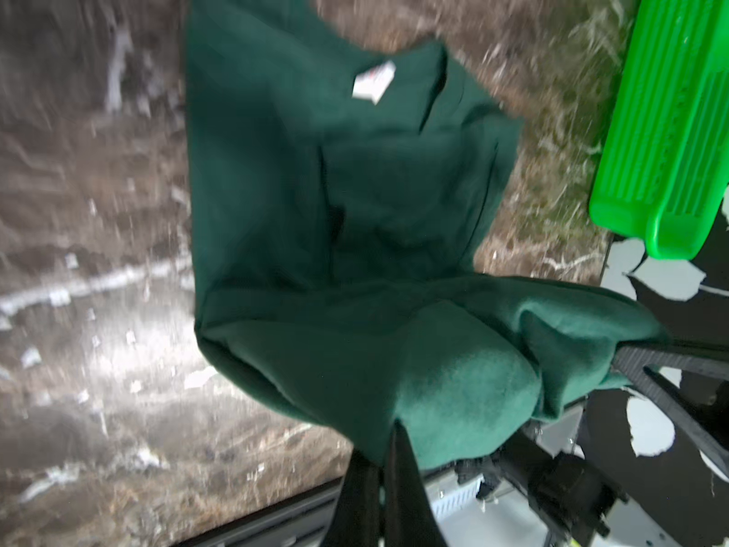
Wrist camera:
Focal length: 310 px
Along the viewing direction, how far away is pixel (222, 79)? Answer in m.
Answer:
0.190
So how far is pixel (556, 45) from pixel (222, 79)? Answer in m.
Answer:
0.363
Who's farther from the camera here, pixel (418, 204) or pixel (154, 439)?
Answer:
pixel (418, 204)
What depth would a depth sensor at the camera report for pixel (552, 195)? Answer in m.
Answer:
0.405
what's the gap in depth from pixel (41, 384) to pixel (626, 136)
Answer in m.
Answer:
0.209
